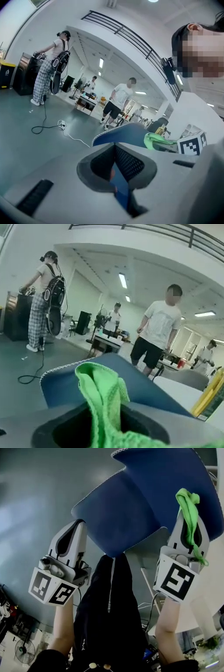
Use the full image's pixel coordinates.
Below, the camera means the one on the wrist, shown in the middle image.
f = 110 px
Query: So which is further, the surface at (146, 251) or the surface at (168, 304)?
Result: the surface at (146, 251)
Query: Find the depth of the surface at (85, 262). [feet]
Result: 11.5 ft
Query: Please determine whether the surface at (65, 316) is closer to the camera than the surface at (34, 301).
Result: nope
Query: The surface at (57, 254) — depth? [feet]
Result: 7.8 ft
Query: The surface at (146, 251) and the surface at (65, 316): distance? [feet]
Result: 8.9 ft
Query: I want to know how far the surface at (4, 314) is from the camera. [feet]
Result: 4.7 ft
